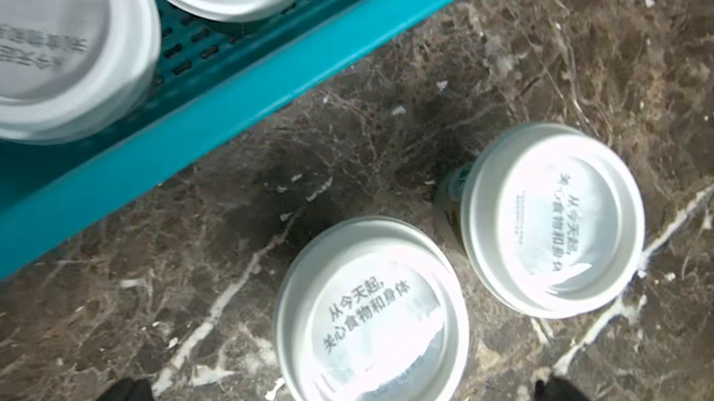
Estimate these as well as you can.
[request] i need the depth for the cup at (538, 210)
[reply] approx. 17.8 centimetres
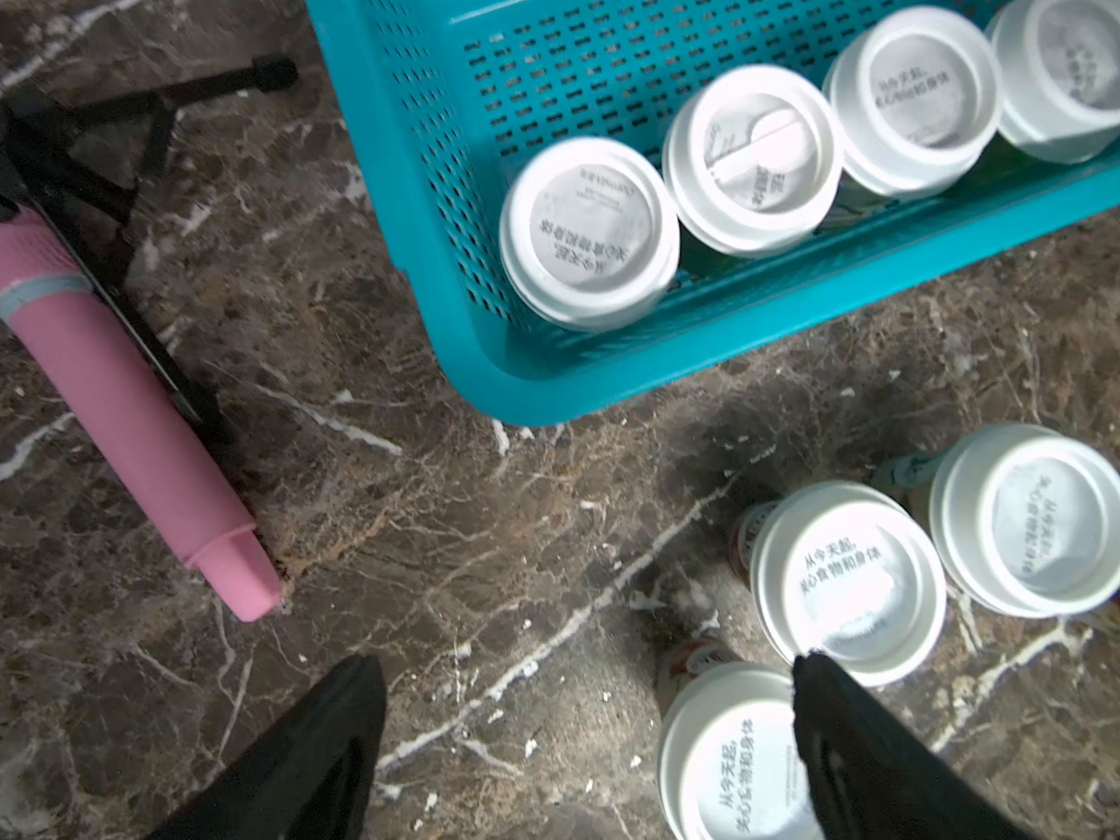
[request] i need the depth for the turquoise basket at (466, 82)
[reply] approx. 26.1 centimetres
